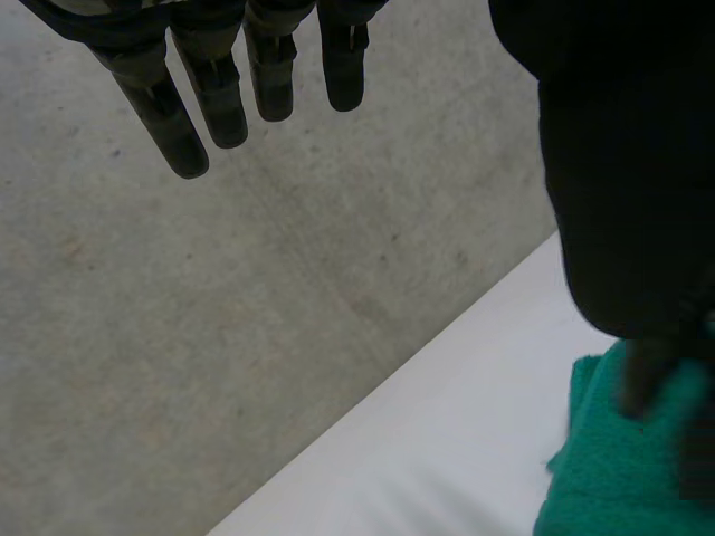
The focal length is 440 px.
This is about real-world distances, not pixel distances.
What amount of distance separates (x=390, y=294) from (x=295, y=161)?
9.91 inches

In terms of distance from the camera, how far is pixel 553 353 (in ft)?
1.444

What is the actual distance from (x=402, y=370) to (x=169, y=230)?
39.1 cm

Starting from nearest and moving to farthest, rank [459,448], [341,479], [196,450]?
[459,448] → [341,479] → [196,450]

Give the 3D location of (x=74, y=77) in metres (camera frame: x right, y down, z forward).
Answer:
(-0.384, -0.262, 0.586)

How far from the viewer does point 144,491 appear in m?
0.563

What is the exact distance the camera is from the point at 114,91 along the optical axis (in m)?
0.600

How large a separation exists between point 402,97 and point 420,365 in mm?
440

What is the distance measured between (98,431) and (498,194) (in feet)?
2.312

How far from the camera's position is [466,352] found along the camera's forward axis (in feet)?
1.879

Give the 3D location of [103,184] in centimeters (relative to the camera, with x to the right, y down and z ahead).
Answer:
(-34.3, -11.7, 58.5)

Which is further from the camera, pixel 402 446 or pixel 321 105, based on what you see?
pixel 321 105

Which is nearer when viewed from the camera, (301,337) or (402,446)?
(402,446)

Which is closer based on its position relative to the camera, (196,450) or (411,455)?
(411,455)

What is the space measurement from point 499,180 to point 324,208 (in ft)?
1.066

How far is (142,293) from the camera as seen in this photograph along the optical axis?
586 millimetres

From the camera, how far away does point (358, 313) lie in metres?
0.672

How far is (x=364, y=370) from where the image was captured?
0.666 metres

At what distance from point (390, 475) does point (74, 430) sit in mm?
408

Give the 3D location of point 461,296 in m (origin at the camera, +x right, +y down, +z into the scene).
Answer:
(0.171, 0.041, 0.728)

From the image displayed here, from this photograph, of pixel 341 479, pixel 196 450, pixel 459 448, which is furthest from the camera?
pixel 196 450

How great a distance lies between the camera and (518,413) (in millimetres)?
392

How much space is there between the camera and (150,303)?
0.588 metres
